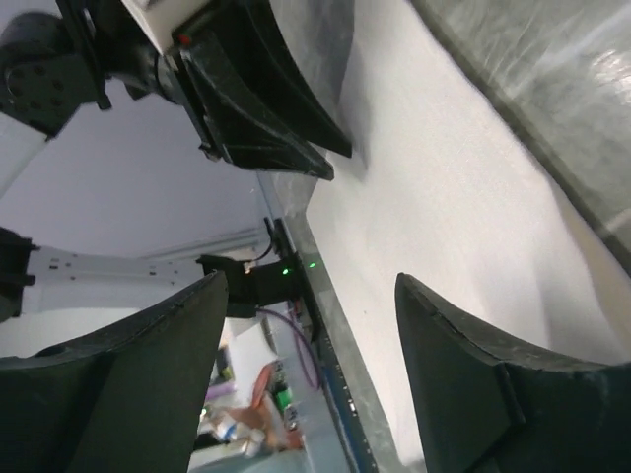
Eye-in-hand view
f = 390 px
Between the point at (516, 236) and the cloth at (444, 177), which is nearer the lens?
The point at (516, 236) is closest.
Seen from the camera, which is farther off, the point at (273, 408) or the point at (273, 190)?
The point at (273, 408), it's more distant.
Is it the point at (277, 45) or the point at (407, 366) that's farther from the camera?
The point at (277, 45) is farther.
What is the direct line distance between the point at (407, 366) and the cloth at (444, 177)?
It's about 11.2 cm.
the camera and the point at (558, 158) less than 6 cm apart?
No
Is the point at (376, 370) at less than 50 cm from the camera?
Yes
